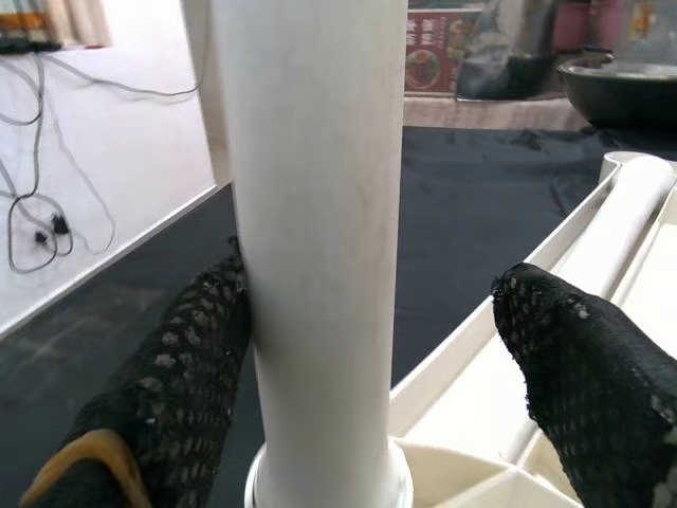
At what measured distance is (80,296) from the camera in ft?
1.031

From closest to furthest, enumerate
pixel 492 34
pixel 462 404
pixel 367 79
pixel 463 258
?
pixel 367 79
pixel 462 404
pixel 463 258
pixel 492 34

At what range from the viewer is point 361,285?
0.279 ft

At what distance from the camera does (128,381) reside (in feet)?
0.198

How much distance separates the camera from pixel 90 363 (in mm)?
254

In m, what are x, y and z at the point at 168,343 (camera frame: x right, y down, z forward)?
(-0.027, 0.014, 0.066)

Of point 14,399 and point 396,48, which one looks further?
point 14,399

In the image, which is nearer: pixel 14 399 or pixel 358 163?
pixel 358 163

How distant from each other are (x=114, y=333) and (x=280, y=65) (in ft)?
0.865

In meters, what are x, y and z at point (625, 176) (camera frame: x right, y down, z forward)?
(0.264, -0.068, 0.394)

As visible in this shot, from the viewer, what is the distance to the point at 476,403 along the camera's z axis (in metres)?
0.215

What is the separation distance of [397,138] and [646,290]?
28.5 cm

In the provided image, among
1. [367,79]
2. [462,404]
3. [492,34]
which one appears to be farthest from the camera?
[492,34]

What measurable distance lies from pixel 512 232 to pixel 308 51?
34.1cm

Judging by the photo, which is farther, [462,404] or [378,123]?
[462,404]

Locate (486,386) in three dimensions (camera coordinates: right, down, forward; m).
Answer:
(0.076, 0.072, 0.224)

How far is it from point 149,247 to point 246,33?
13.81 inches

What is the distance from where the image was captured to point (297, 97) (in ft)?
0.229

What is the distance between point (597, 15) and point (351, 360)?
108.7 centimetres

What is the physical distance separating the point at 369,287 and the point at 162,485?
0.160 ft

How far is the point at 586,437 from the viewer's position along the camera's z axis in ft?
0.219

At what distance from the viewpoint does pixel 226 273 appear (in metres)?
0.088

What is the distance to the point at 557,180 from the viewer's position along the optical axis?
1.539ft
